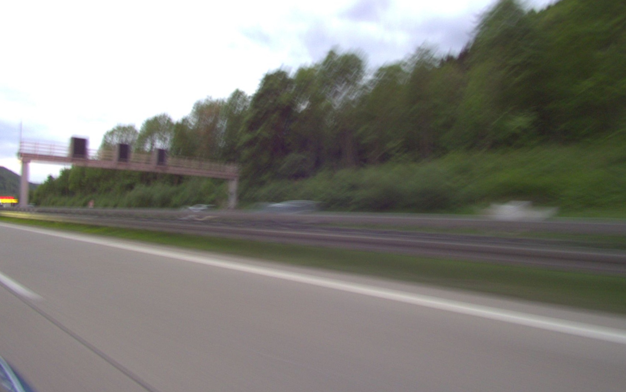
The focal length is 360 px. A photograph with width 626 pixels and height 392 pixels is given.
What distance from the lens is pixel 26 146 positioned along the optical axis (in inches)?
1274

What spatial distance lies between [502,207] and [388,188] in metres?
9.95

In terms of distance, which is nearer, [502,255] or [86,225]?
[502,255]

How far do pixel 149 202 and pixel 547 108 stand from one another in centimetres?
6323

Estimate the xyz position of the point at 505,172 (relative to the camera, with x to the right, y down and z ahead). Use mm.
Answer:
(16529, -1964, 31858)

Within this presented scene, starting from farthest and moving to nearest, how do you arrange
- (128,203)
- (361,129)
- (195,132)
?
(128,203) > (195,132) > (361,129)

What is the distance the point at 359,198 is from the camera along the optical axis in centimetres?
3821

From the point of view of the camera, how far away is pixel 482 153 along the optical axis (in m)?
39.8

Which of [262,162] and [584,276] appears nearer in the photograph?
[584,276]

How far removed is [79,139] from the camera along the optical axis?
34.6m

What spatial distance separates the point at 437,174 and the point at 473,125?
12724 mm

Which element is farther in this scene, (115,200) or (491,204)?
(115,200)

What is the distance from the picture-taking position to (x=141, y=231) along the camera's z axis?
15064 millimetres

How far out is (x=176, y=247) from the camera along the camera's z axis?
1148 cm

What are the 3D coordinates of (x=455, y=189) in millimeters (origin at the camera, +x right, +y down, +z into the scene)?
(13083, -549, 33935)

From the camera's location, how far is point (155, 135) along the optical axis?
76.1m

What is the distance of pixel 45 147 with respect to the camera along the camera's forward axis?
3262cm

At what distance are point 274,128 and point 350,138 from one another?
37.3ft

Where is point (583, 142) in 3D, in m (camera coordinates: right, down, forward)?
(25.78, -4.95, 35.67)

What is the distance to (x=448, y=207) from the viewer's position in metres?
32.3

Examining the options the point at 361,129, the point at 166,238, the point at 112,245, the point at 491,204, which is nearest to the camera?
the point at 112,245

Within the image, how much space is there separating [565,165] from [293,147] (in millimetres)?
32691

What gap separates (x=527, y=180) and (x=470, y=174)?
5534 millimetres
